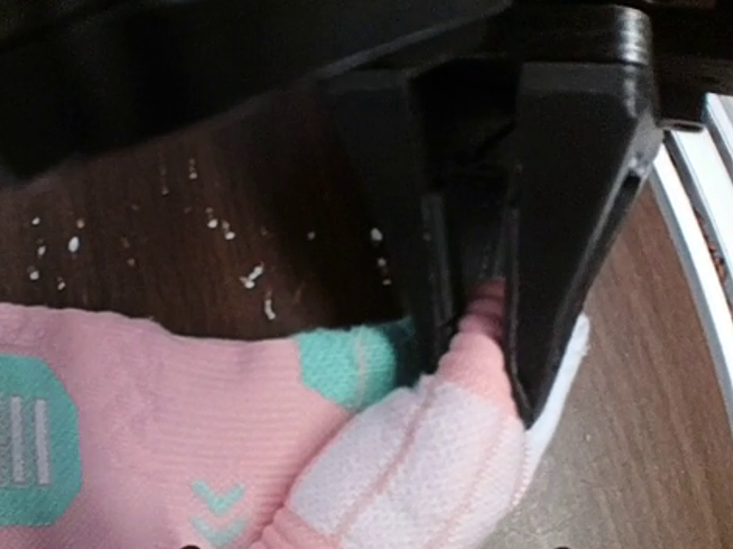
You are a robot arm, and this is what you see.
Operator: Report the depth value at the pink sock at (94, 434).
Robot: 11.8 centimetres
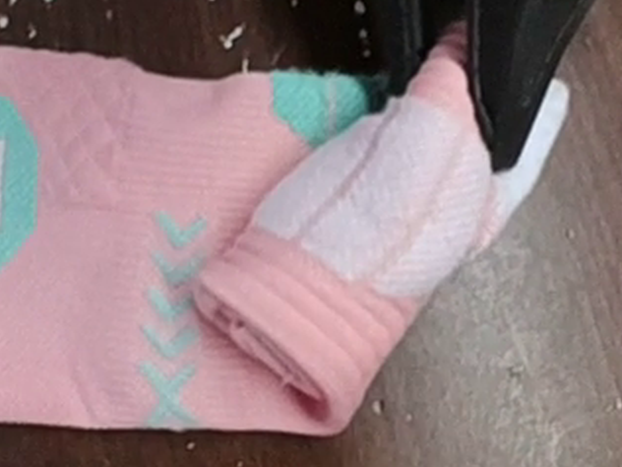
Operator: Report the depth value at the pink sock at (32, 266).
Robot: 15.5 centimetres
